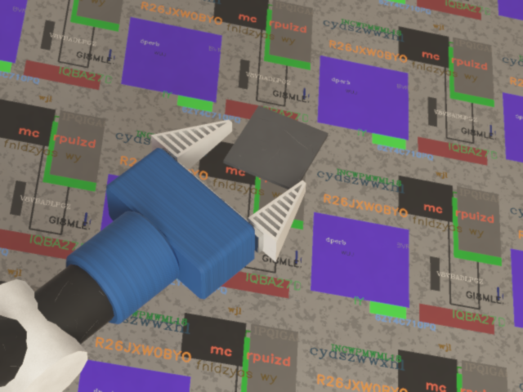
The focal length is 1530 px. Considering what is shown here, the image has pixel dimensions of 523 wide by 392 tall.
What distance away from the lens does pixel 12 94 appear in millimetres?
1435

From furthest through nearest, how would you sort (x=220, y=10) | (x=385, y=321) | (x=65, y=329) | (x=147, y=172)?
(x=220, y=10), (x=385, y=321), (x=147, y=172), (x=65, y=329)

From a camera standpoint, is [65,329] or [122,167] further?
[122,167]

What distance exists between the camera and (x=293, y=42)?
5.108ft

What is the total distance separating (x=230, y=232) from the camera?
1.185 metres

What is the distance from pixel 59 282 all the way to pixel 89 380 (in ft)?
0.512

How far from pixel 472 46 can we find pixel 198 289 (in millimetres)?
553

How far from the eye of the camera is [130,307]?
1168 millimetres

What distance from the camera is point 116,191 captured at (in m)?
1.206

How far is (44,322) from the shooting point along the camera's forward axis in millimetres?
1132

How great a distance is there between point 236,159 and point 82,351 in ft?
0.712

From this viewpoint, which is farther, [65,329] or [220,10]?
[220,10]

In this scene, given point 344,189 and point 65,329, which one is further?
point 344,189

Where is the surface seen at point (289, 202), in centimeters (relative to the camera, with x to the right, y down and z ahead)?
(2.3, 0.6, 122.7)

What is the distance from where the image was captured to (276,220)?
1.206 metres

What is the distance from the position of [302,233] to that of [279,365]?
0.475 ft

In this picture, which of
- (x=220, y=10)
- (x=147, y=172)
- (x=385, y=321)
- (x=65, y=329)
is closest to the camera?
(x=65, y=329)

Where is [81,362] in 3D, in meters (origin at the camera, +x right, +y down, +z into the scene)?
(-0.136, 0.125, 1.153)

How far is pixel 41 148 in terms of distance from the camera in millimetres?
1407

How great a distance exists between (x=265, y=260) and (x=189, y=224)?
0.218 m

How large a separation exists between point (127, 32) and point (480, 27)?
0.386 metres

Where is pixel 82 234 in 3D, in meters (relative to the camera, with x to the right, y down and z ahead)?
(-0.160, 0.035, 1.364)

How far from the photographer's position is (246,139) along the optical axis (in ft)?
4.151
